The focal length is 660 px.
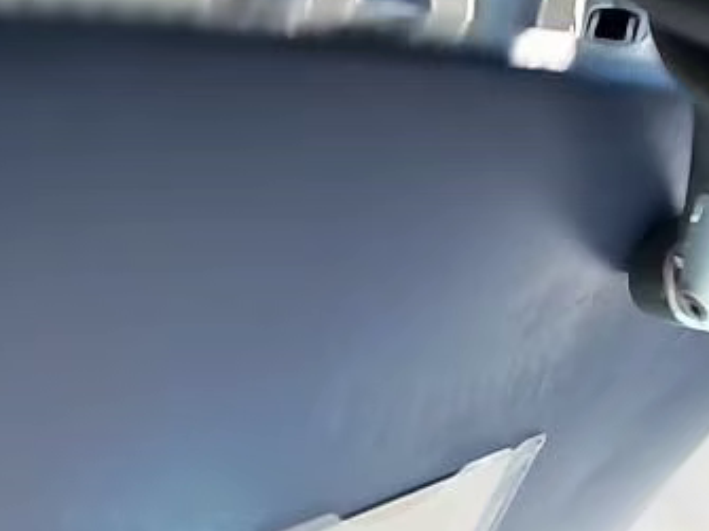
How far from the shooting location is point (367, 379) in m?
0.108

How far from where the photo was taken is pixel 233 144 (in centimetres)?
7.3

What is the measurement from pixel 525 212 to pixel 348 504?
6.6 cm

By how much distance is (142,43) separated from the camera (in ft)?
0.205

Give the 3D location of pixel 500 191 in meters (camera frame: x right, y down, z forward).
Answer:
(0.021, -0.011, 0.095)

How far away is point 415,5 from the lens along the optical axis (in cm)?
14.4

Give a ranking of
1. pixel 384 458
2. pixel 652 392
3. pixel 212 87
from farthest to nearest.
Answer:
pixel 652 392 > pixel 384 458 > pixel 212 87

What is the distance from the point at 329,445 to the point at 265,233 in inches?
1.79

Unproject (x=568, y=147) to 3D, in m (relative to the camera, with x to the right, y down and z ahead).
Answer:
(0.031, -0.017, 0.093)

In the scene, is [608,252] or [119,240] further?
[608,252]

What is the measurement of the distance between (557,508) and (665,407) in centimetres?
3.9

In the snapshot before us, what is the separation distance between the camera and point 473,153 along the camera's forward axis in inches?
3.45

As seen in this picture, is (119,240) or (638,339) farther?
(638,339)

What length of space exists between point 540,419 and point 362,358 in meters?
0.060

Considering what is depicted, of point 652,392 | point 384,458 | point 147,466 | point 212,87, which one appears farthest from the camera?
point 652,392

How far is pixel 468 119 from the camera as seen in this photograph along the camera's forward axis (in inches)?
3.28

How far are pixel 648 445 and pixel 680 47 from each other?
129 mm

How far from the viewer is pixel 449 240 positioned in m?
0.097

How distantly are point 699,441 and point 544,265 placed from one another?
111 millimetres

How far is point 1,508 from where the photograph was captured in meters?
0.088

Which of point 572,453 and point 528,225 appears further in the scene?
point 572,453

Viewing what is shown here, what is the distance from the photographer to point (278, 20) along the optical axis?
0.221ft

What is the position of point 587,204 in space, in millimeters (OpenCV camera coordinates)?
(38, -10, 104)
